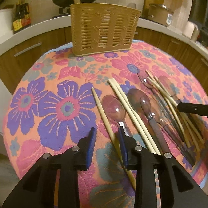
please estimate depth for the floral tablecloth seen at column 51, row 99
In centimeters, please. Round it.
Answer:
15
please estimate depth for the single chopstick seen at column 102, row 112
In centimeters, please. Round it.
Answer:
15
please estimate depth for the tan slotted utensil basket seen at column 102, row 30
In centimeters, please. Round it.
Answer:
20
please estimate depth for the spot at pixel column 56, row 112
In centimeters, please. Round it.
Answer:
14
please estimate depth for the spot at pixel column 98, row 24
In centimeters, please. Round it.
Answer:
18
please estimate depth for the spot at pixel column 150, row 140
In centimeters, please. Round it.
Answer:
12
